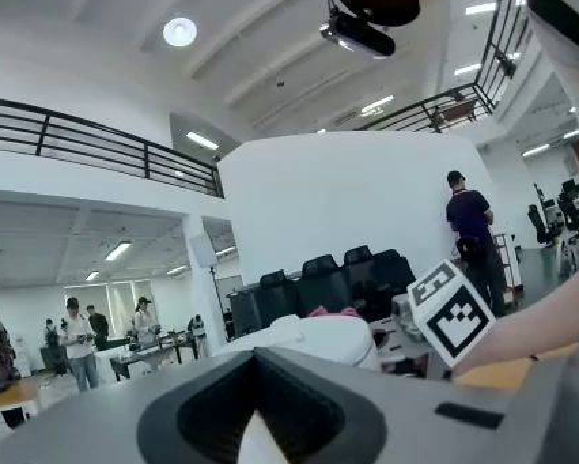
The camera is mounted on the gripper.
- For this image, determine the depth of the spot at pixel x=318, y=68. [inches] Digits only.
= 216.0
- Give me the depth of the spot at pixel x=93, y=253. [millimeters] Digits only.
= 3324
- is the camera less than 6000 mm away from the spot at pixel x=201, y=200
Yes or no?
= Yes.
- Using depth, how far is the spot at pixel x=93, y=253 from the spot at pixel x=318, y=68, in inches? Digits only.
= 311.0
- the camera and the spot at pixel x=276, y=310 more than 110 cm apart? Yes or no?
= Yes.
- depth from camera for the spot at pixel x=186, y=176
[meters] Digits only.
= 3.851
